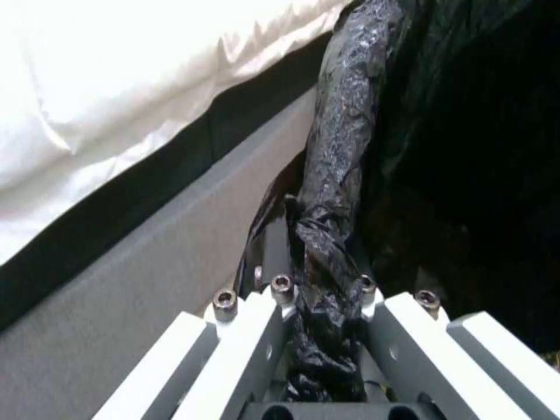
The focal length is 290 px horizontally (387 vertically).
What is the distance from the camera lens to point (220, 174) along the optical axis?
536 mm

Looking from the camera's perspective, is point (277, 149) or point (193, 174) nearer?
point (193, 174)

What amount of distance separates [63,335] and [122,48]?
0.889 ft

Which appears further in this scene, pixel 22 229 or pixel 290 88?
pixel 290 88

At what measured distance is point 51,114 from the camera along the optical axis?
0.242 metres

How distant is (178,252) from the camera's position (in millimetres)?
472

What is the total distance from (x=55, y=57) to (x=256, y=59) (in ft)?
1.077

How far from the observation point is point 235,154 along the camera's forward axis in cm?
57.8

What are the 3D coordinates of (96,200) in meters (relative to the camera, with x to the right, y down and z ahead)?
(-0.228, -0.010, 0.348)

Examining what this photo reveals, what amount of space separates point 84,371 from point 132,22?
1.129ft

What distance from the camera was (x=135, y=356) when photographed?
1.476 feet

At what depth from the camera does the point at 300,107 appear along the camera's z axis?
2.617 feet

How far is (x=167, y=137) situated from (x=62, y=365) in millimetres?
256

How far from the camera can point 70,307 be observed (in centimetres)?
35.1

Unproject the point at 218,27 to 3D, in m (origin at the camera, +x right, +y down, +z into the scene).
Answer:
(-0.088, -0.190, 0.392)

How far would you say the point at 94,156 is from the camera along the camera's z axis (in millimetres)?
298

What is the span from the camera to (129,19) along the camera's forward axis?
0.286 m

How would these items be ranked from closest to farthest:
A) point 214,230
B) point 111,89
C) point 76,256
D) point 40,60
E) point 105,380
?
point 40,60
point 111,89
point 76,256
point 105,380
point 214,230

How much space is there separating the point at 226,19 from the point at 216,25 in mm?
23

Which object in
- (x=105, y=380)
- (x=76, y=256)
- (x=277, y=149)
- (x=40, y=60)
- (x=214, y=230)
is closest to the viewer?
(x=40, y=60)

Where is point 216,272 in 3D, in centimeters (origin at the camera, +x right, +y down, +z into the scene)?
(-13.0, 8.9, 56.5)

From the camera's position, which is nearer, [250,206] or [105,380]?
[105,380]

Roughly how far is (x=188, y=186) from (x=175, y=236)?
2.65 inches
